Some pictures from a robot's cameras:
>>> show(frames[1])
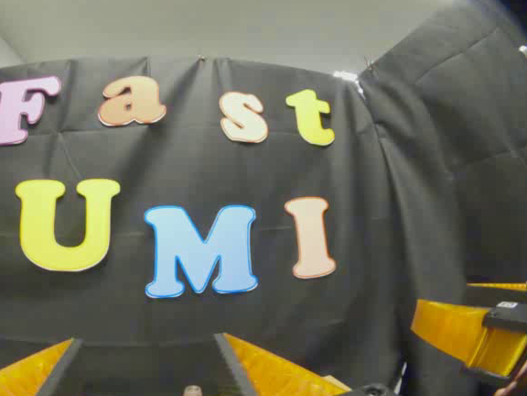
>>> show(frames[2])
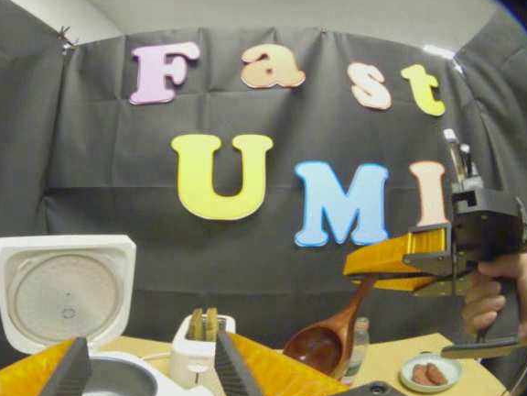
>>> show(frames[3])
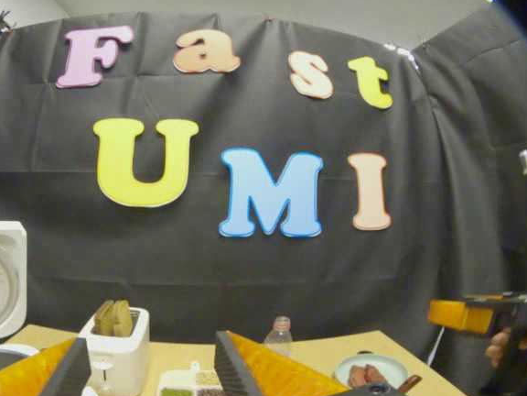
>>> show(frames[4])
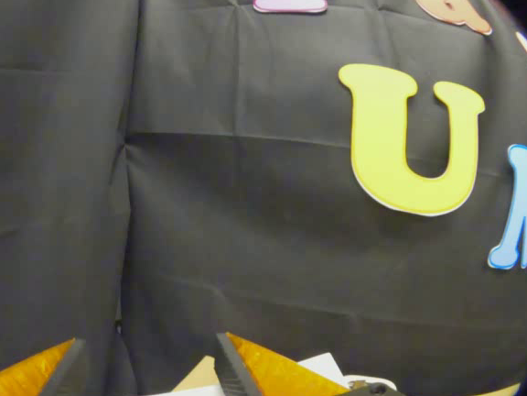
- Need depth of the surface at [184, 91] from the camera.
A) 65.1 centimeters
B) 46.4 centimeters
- A) 65.1 centimeters
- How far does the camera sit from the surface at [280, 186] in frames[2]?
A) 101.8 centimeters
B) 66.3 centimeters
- A) 101.8 centimeters
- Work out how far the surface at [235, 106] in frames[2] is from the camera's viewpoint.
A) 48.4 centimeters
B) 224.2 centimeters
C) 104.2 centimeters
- C) 104.2 centimeters
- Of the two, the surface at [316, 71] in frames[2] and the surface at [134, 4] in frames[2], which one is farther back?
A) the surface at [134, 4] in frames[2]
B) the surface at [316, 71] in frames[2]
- A) the surface at [134, 4] in frames[2]
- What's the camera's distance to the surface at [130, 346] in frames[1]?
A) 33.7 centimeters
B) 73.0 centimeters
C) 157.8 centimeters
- B) 73.0 centimeters
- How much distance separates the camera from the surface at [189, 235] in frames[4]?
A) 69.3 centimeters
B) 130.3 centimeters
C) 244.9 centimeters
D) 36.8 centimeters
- A) 69.3 centimeters
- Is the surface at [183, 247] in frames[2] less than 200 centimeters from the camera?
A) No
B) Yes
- B) Yes
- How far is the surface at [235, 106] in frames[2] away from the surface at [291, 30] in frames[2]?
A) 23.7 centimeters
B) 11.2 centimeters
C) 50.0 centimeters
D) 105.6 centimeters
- C) 50.0 centimeters
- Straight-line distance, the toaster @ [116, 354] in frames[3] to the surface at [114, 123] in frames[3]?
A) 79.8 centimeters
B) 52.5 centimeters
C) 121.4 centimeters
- A) 79.8 centimeters
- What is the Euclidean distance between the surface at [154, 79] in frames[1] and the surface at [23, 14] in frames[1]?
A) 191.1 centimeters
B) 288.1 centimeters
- A) 191.1 centimeters
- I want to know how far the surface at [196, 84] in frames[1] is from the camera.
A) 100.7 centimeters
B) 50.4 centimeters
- A) 100.7 centimeters
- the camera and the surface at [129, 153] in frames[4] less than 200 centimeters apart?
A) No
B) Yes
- B) Yes
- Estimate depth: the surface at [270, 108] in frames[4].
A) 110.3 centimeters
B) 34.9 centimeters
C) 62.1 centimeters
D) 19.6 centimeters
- C) 62.1 centimeters
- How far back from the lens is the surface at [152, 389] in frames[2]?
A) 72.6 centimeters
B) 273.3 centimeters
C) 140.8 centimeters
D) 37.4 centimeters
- D) 37.4 centimeters
